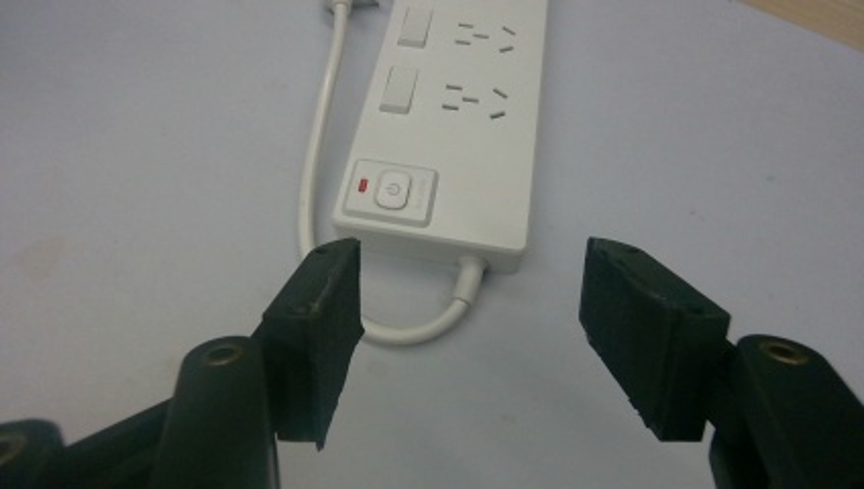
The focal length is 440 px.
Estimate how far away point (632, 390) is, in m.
0.08
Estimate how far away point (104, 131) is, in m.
0.23
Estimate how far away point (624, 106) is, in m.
0.25
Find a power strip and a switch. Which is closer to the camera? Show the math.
Power strip: pixel (433, 204), depth ≈ 19.2 cm
Switch: pixel (412, 35), depth ≈ 22.9 cm
Depths: 19.2 < 22.9
Answer: power strip
